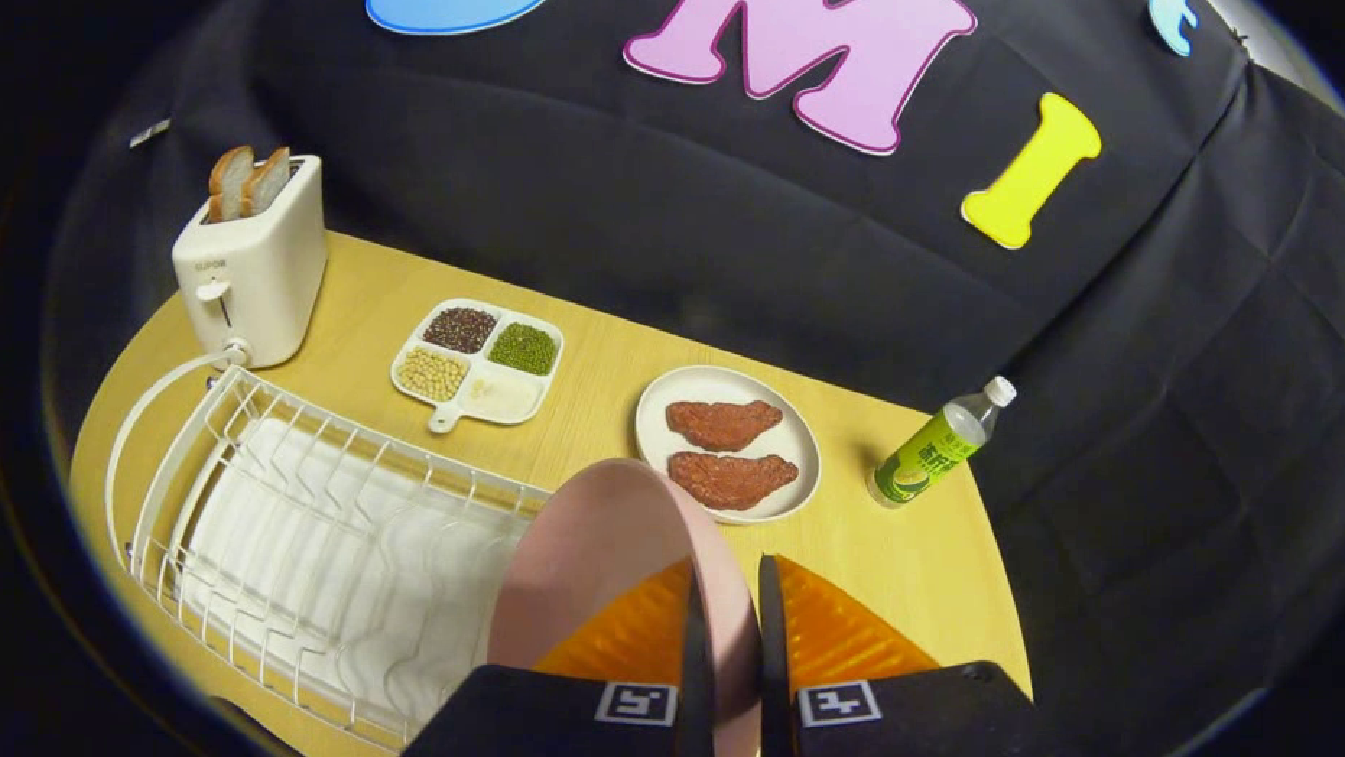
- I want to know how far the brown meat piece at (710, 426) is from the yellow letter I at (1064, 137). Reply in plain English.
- Close to 67.3cm.
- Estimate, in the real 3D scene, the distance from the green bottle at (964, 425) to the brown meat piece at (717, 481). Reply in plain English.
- Roughly 24.4cm in a straight line.
